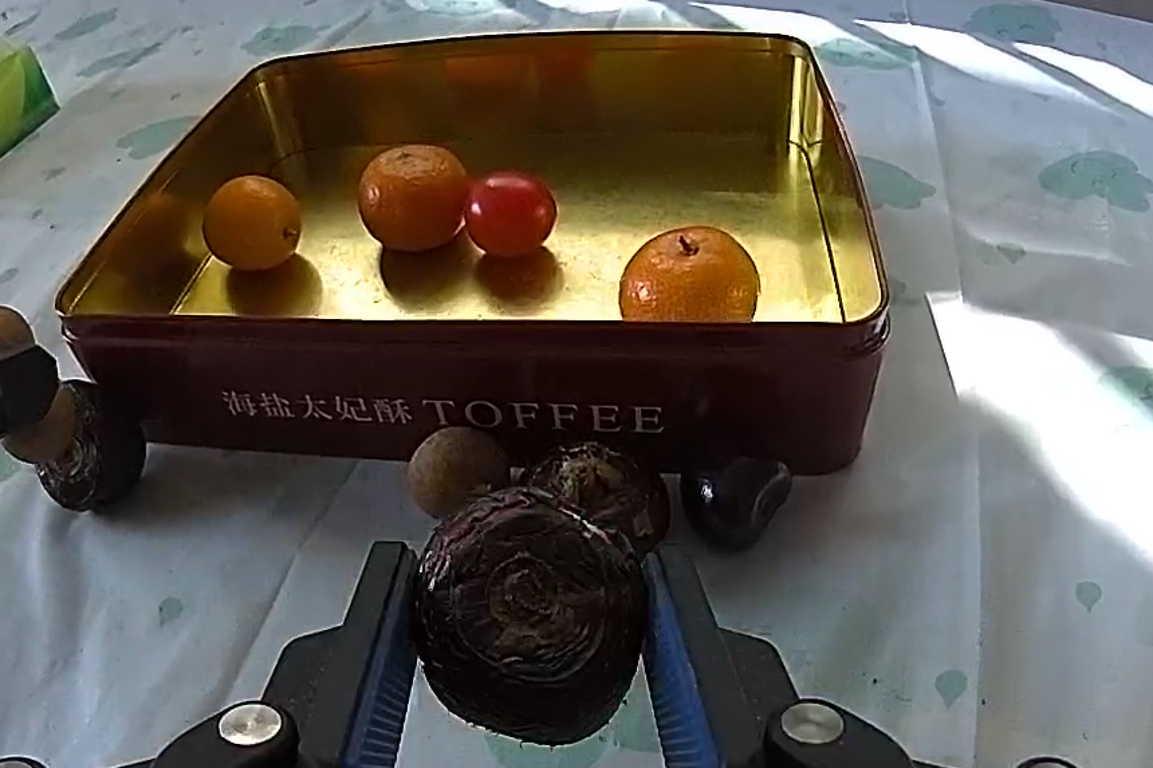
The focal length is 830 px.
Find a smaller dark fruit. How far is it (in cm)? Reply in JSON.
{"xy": [731, 501], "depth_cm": 18.6}
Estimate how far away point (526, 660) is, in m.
0.105
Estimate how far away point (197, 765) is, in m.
0.067
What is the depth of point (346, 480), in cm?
22.5
